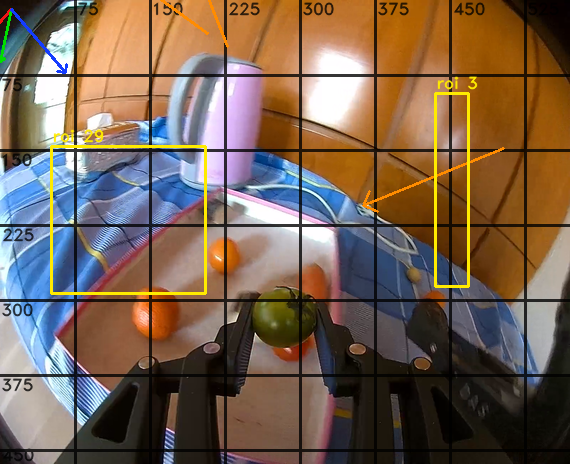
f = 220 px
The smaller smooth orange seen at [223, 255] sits 20.5 centimeters from the camera.
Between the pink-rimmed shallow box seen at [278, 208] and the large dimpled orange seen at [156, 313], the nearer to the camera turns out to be the large dimpled orange.
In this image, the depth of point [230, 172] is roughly 36.2 centimeters.
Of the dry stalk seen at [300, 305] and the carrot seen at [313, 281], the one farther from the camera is the carrot.
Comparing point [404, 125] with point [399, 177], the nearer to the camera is point [404, 125].
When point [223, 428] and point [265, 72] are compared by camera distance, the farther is point [265, 72].
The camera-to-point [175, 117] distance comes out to 24.4 centimeters.
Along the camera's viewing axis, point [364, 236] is 39.0 centimeters out.
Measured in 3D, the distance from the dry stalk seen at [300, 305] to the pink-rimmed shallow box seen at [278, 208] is 23.9 centimeters.
